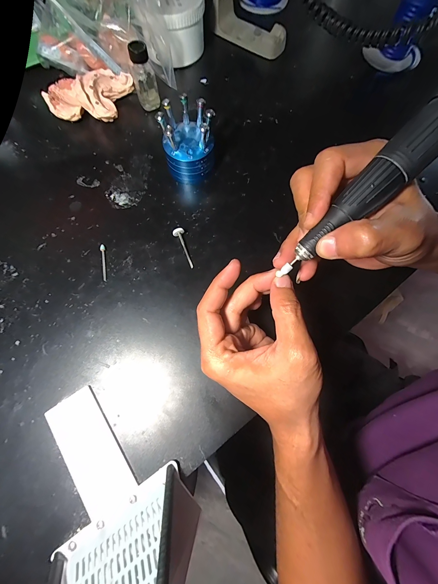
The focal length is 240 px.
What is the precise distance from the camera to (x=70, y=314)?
257mm

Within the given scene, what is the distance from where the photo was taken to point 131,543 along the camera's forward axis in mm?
182

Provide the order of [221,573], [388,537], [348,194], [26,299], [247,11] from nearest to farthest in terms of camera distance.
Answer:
[348,194] < [388,537] < [26,299] < [247,11] < [221,573]

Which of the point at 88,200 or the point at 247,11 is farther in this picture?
the point at 247,11

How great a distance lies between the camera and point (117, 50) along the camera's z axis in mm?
349

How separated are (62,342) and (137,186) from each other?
20.1 centimetres

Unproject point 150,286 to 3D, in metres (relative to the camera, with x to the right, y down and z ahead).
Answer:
(-0.076, -0.006, 0.268)

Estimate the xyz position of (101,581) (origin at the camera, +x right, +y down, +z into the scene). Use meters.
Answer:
(-0.083, 0.204, 0.172)

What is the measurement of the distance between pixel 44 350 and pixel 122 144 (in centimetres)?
27.3

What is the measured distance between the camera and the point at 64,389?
233 millimetres

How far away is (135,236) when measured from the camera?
285 mm

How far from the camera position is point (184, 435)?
8.87 inches

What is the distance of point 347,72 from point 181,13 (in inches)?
9.84

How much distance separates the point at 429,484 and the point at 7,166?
0.57 m

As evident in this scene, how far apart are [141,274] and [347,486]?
46.9cm

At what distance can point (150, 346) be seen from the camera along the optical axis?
0.25 m

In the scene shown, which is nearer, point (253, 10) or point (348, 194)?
point (348, 194)

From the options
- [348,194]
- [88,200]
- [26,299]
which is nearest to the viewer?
[348,194]

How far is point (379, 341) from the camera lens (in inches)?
41.58

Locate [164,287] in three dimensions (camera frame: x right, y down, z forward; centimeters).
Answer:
(-6.0, -0.5, 26.8)

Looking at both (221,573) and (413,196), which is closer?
(413,196)

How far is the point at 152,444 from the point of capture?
22.2cm

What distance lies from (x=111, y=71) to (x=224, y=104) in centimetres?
15.6
